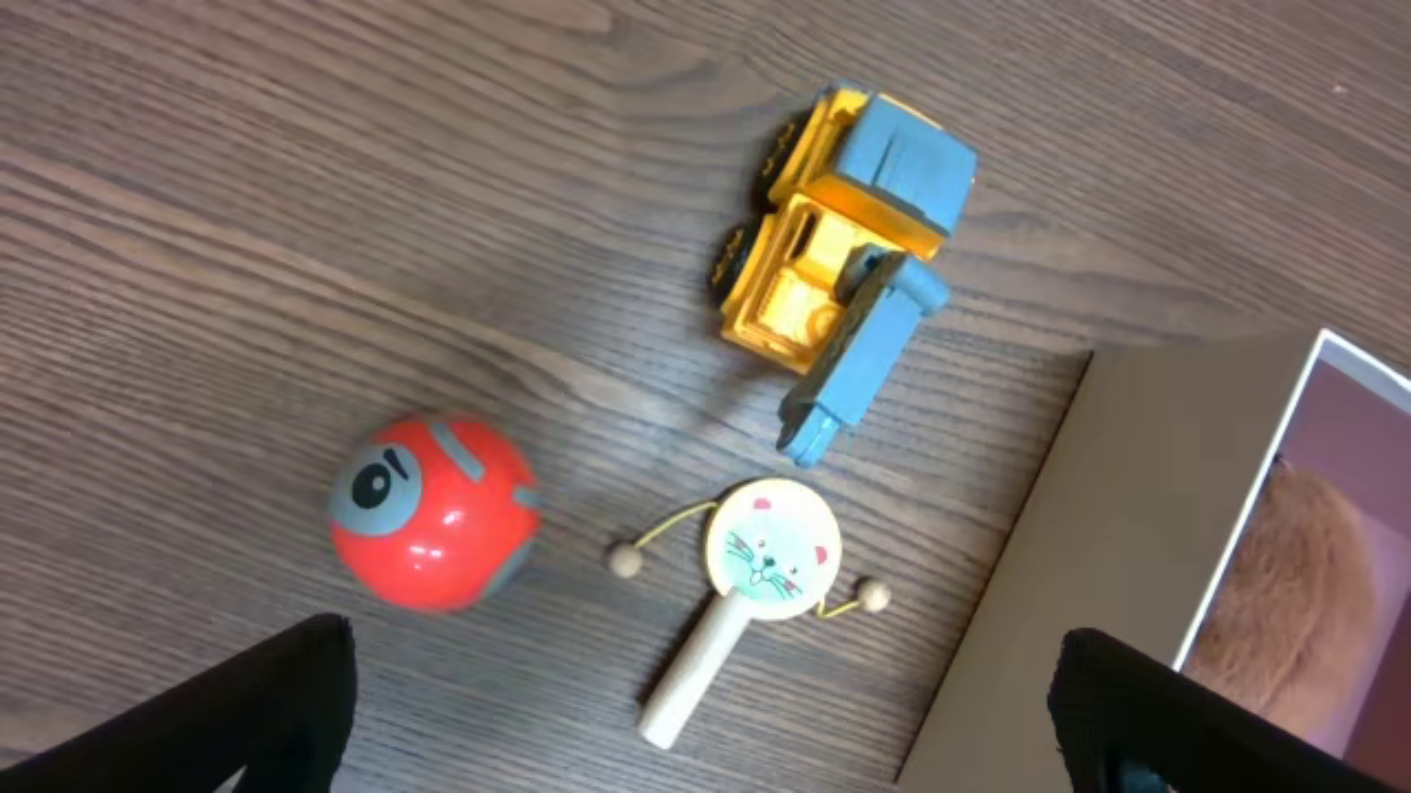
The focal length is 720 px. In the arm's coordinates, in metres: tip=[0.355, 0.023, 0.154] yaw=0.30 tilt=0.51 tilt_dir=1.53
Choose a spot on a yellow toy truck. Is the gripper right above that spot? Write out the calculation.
Yellow toy truck: at (825, 285)
Spot straight below the gripper: (622, 502)
Gap right in the picture ≈ 0.056 m
Gap up in the picture ≈ 0.072 m
Picture right, in the arm's axes = (cos(yaw), sin(yaw)) = (cos(0.30), sin(0.30)) = (0.955, 0.296)
Picture up, in the arm's axes = (-sin(yaw), cos(yaw)) = (-0.296, 0.955)
Move = gap right × picture right + gap up × picture up = 0.056 × (0.955, 0.296) + 0.072 × (-0.296, 0.955) = (0.032, 0.085) m
Target = tip + move = (0.355, 0.023) + (0.032, 0.085) = (0.387, 0.108) m
Distance to move = √(0.032² + 0.085²) = 0.091 m
Lined up (within 0.02 m)? 0.091 ≥ 0.02, so no
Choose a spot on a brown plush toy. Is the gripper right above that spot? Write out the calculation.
Brown plush toy: at (1275, 659)
Spot straight below the gripper: (622, 502)
Gap right in the picture ≈ 0.228 m
Gap up in the picture ≈ -0.052 m
Picture right, in the arm's axes = (cos(yaw), sin(yaw)) = (cos(0.30), sin(0.30)) = (0.955, 0.296)
Picture up, in the arm's axes = (-sin(yaw), cos(yaw)) = (-0.296, 0.955)
Move = gap right × picture right + gap up × picture up = 0.228 × (0.955, 0.296) + (-0.052) × (-0.296, 0.955) = (0.233, 0.018) m
Target = tip + move = (0.355, 0.023) + (0.233, 0.018) = (0.588, 0.041) m
Distance to move = √(0.233² + 0.018²) = 0.234 m
Lined up (within 0.02 m)? 0.234 ≥ 0.02, so no
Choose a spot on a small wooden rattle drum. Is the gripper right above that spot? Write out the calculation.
Small wooden rattle drum: at (772, 529)
Spot straight below the gripper: (622, 502)
Gap right in the picture ≈ 0.055 m
Gap up in the picture ≈ -0.010 m
Picture right, in the arm's axes = (cos(yaw), sin(yaw)) = (cos(0.30), sin(0.30)) = (0.955, 0.296)
Picture up, in the arm's axes = (-sin(yaw), cos(yaw)) = (-0.296, 0.955)
Move = gap right × picture right + gap up × picture up = 0.055 × (0.955, 0.296) + (-0.010) × (-0.296, 0.955) = (0.055, 0.007) m
Target = tip + move = (0.355, 0.023) + (0.055, 0.007) = (0.410, 0.030) m
Distance to move = √(0.055² + 0.007²) = 0.055 m
Lined up (within 0.02 m)? 0.055 ≥ 0.02, so no
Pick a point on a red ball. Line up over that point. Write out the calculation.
Red ball: at (433, 503)
Spot straight below the gripper: (622, 502)
Gap right in the picture ≈ -0.055 m
Gap up in the picture ≈ 0.007 m
Picture right, in the arm's axes = (cos(yaw), sin(yaw)) = (cos(0.30), sin(0.30)) = (0.955, 0.296)
Picture up, in the arm's axes = (-sin(yaw), cos(yaw)) = (-0.296, 0.955)
Move = gap right × picture right + gap up × picture up = -0.055 × (0.955, 0.296) + 0.007 × (-0.296, 0.955) = (-0.055, -0.010) m
Target = tip + move = (0.355, 0.023) + (-0.055, -0.010) = (0.300, 0.013) m
Distance to move = √((-0.055)² + (-0.010)²) = 0.056 m
Lined up already (within 0.02 m)? 0.056 ≥ 0.02, so no
